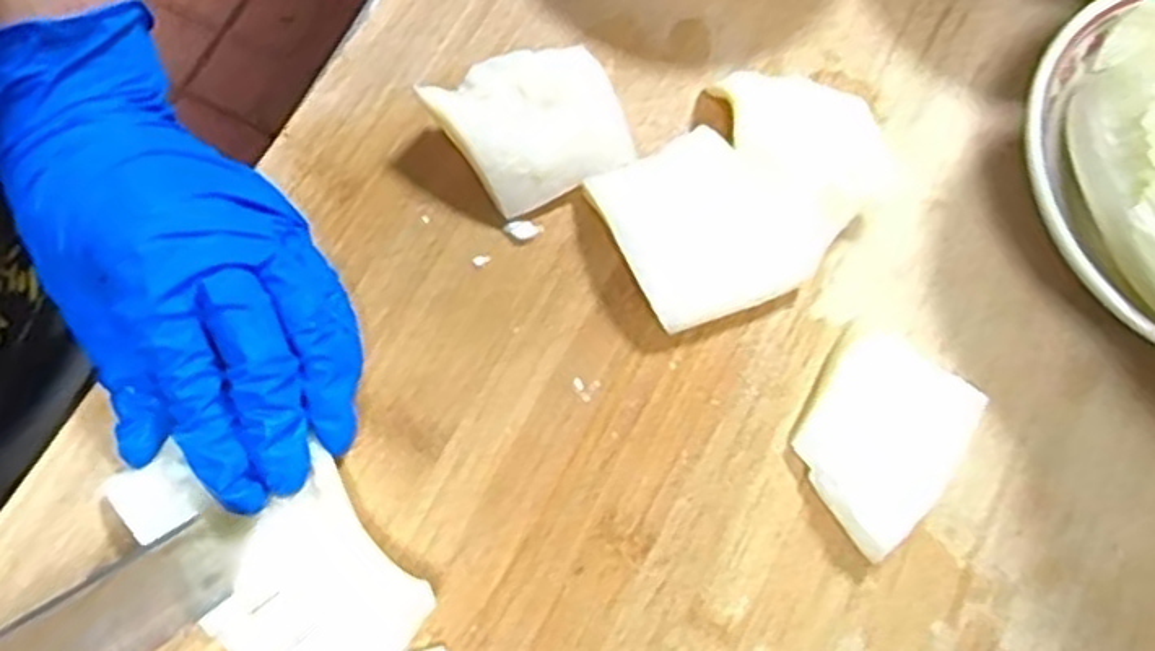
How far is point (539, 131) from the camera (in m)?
0.350
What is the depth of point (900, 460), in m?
0.332
